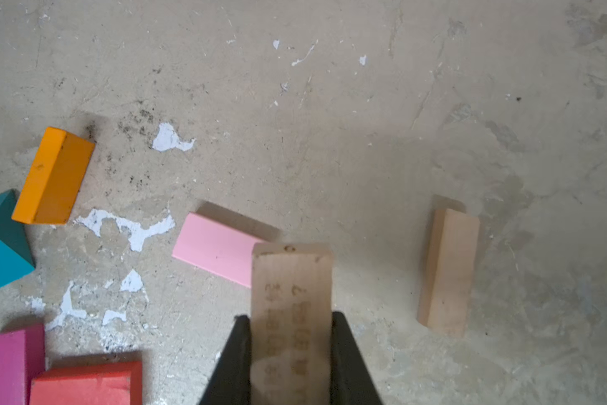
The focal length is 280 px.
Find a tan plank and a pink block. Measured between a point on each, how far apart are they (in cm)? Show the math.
Tan plank: at (291, 270), depth ≈ 8.0 cm
Pink block: at (13, 352), depth ≈ 17.1 cm
Difference in the image plane ≈ 18.4 cm
Depth difference = 17.1 - 8.0 = 9.1 cm
Total distance = √(difference in the image plane² + depth difference²) = √(18.4² + 9.1²) = 20.5 cm
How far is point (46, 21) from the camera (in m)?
0.228
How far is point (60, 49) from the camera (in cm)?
22.4
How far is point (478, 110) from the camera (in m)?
0.224
